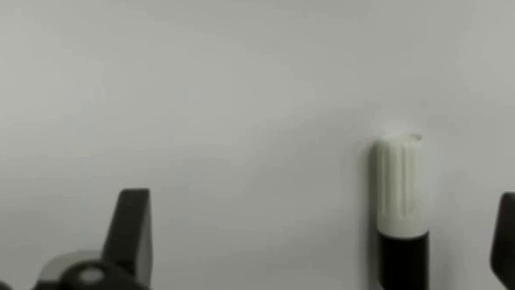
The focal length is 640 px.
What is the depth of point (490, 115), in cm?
18.8
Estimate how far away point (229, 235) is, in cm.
20.4
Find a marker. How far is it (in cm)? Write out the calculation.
Position in the image: (399, 178)
Edges: (378, 242), (428, 242)
Span in the image = 428 - 378 = 50 px
Physical span ≈ 1.5 cm
Depth = focal length × physical span / span in the image = 640 × 1.5 / 50 = 19.2 cm
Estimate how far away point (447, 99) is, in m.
0.19
